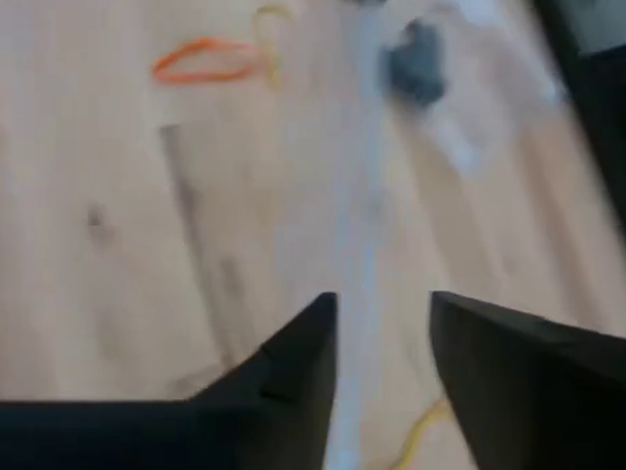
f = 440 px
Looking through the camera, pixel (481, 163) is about 36.5 cm away.
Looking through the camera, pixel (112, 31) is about 31.6 cm away.
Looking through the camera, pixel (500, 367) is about 6.8 cm away.
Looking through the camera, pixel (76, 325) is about 27.4 cm away.
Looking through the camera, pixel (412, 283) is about 32.8 cm away.
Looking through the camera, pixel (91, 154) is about 29.6 cm away.
